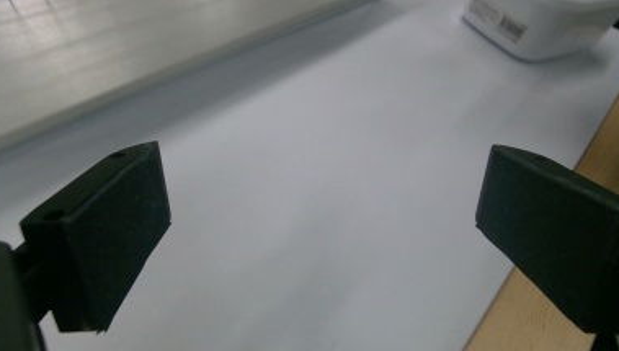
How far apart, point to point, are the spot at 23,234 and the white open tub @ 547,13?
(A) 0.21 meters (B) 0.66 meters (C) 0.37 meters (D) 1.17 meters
C
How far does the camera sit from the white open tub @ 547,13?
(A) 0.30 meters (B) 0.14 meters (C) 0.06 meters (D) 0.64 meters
A
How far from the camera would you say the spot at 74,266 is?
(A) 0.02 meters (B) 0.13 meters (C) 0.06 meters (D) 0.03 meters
C
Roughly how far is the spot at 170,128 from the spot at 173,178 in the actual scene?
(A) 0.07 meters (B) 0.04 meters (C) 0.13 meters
B
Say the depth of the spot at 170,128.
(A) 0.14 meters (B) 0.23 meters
B
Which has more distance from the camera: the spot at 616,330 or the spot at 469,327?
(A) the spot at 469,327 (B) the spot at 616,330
A
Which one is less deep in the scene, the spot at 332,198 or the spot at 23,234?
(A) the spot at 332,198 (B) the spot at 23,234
B
